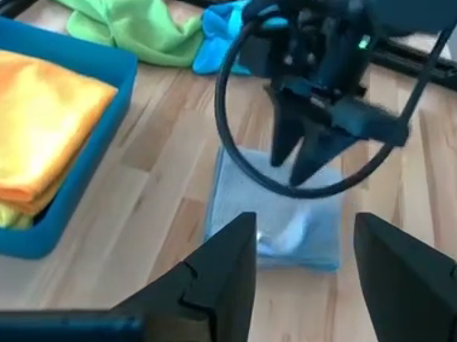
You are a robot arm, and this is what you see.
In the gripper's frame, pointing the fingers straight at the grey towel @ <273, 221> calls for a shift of 13 millimeters to the left and 152 millimeters down.
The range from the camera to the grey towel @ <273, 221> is 432 millimeters.
